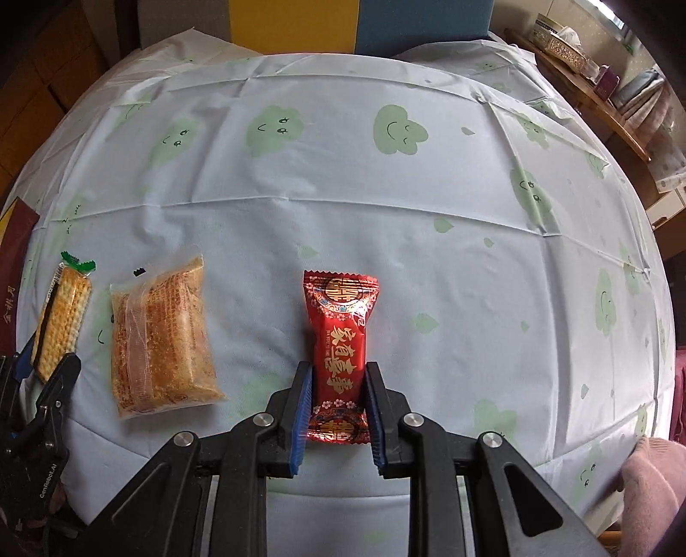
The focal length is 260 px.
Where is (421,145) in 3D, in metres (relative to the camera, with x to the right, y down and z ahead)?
(0.065, -0.119, 0.171)

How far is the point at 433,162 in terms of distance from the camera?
16.7 centimetres

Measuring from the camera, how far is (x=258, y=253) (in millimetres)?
143

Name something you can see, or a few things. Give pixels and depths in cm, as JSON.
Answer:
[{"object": "tablecloth", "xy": [343, 180], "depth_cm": 15.8}]

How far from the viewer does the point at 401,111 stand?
18.2cm

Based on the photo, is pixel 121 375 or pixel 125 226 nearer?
pixel 121 375

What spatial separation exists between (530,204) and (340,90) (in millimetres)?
194

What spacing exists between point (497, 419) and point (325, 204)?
16.4cm

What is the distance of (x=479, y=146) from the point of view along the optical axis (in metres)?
0.175

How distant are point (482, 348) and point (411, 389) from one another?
49 millimetres

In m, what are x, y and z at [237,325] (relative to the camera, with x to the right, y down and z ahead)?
(-0.052, 0.014, 0.132)

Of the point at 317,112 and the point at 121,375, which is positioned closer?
the point at 121,375

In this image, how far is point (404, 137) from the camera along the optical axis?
6.78 inches

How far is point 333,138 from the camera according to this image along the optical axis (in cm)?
16.9

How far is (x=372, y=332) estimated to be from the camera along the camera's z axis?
13.3 cm

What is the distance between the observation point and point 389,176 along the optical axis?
161 mm

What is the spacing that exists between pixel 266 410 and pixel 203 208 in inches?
5.27
